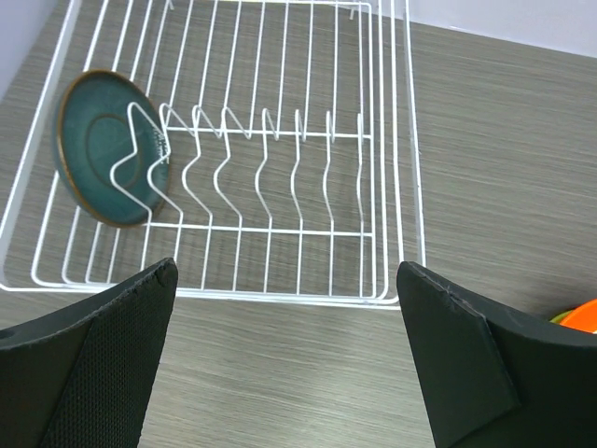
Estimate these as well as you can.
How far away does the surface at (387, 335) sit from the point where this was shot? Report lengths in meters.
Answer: roughly 0.352m
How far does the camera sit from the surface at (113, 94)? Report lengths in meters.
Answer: roughly 0.327m
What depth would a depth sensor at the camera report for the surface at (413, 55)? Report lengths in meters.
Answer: roughly 0.451m
